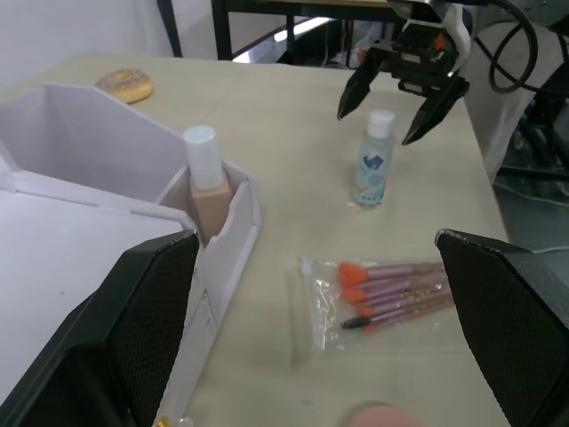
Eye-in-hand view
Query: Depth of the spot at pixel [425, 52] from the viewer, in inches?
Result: 12 inches
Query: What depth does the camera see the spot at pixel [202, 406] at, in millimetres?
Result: 223 millimetres
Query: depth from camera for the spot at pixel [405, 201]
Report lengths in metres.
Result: 0.38 metres
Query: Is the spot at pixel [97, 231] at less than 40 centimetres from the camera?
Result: Yep
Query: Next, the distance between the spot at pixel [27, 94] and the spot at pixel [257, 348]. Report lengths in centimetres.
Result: 27 centimetres
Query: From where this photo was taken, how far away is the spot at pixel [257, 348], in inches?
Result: 10 inches
